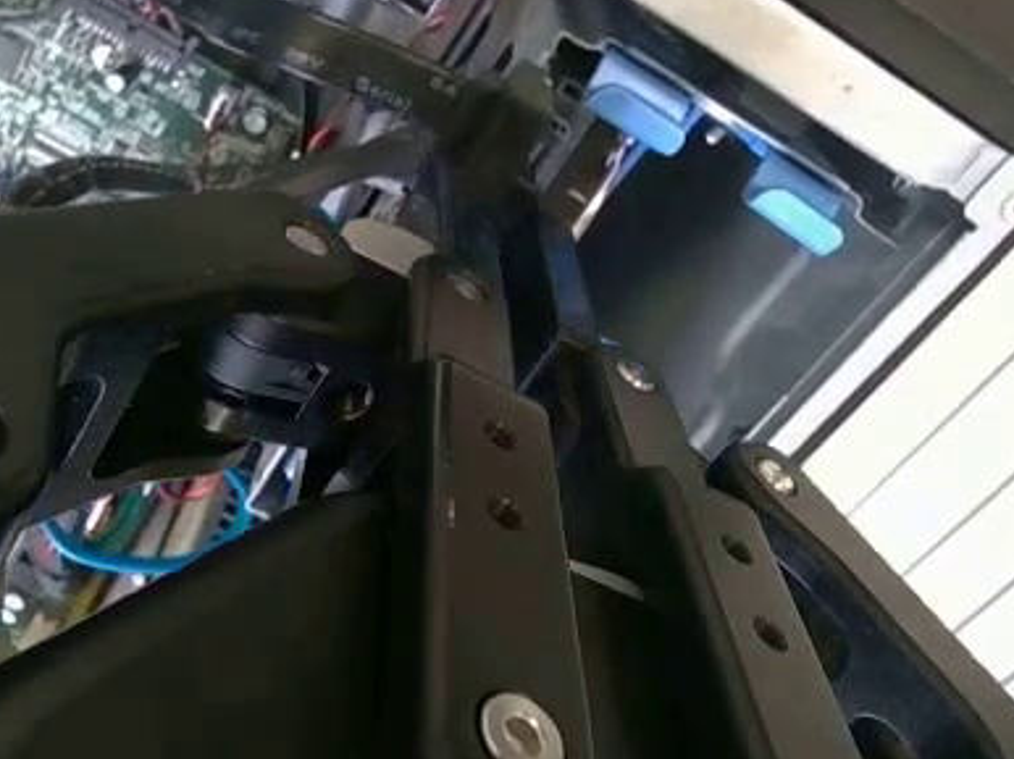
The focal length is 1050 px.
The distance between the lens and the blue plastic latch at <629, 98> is 0.157 m.
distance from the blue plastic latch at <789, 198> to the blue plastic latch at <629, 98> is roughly 0.030 m
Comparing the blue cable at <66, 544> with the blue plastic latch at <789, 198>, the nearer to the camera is the blue plastic latch.
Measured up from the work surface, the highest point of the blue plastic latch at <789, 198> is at 0.154 m.
